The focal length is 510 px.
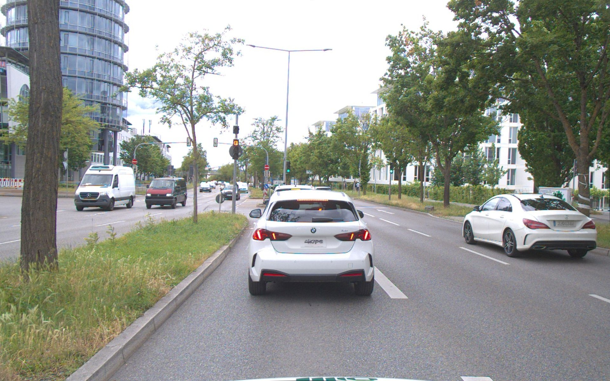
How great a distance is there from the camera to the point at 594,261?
1122 cm

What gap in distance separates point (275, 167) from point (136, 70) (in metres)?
49.9

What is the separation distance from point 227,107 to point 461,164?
2251 inches

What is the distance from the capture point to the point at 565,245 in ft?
34.5

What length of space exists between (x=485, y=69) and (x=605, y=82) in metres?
4.25

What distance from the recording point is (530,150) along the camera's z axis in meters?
33.1

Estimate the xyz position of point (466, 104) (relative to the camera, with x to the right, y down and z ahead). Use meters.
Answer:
(6.37, -3.21, 20.86)

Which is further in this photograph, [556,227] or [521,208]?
[521,208]

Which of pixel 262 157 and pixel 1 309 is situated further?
pixel 262 157

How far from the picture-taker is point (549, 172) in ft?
106

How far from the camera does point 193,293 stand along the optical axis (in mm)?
7265

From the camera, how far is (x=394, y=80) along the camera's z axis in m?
32.2

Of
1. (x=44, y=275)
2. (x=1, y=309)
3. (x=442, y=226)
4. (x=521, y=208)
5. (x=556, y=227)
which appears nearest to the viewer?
(x=1, y=309)

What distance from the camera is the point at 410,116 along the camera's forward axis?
33208mm

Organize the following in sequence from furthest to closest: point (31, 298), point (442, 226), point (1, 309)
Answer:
point (442, 226)
point (31, 298)
point (1, 309)

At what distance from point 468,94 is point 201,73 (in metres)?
9.73

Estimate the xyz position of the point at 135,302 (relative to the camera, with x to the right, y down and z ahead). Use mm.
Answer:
(-1960, 1231, 5762)

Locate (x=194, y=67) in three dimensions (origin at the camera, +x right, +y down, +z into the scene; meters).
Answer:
(-3.67, -3.65, 16.34)

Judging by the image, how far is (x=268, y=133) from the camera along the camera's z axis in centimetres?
7661

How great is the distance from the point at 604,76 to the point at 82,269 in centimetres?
2041

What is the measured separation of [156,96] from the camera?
1454 cm

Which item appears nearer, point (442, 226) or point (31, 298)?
point (31, 298)

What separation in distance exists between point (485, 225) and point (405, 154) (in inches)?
978
